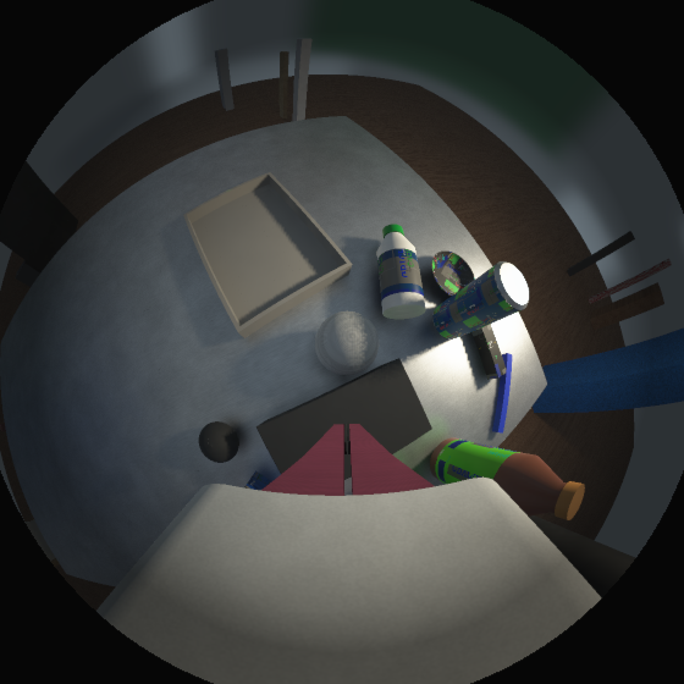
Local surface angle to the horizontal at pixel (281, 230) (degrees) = 0
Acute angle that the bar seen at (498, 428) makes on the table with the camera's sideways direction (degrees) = 75
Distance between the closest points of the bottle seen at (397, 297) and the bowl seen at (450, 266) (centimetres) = 2.9
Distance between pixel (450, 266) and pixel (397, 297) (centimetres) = 15.2
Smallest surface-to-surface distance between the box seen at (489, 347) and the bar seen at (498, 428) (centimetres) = 1.1
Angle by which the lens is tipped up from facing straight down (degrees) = 15
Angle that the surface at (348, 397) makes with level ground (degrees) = 0
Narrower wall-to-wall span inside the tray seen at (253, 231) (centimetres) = 14.6
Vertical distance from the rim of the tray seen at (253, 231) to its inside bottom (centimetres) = 2.2
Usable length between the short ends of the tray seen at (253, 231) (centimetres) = 22.0
